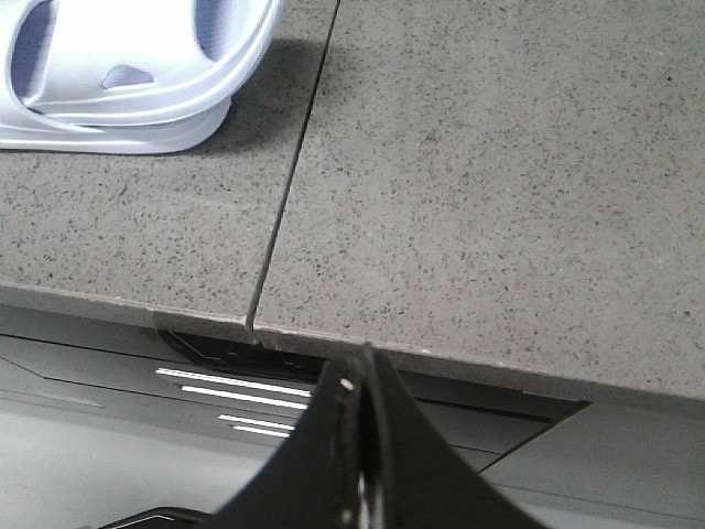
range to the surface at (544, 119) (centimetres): 35.7
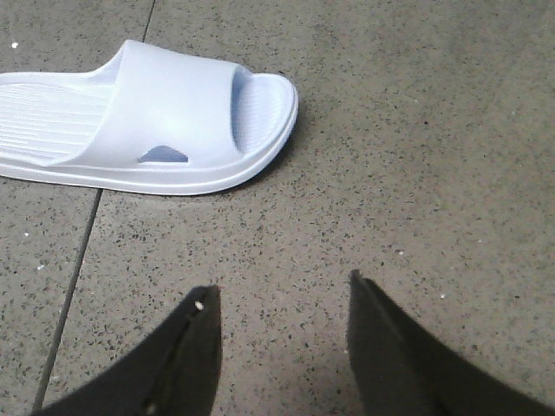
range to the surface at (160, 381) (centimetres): 7.0
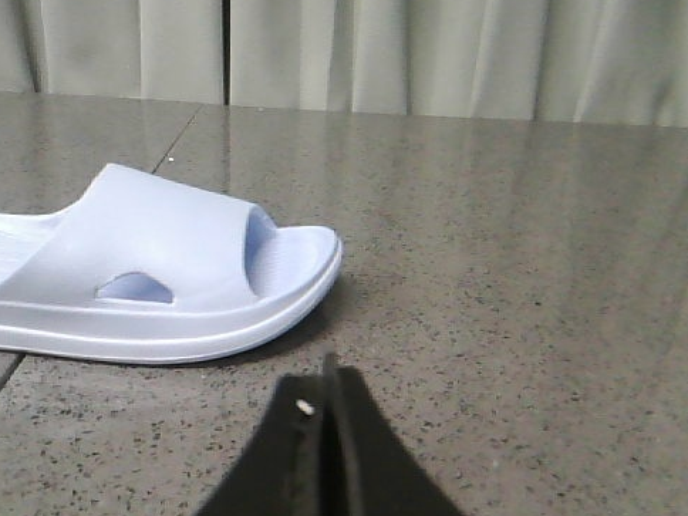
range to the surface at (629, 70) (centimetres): 72.0
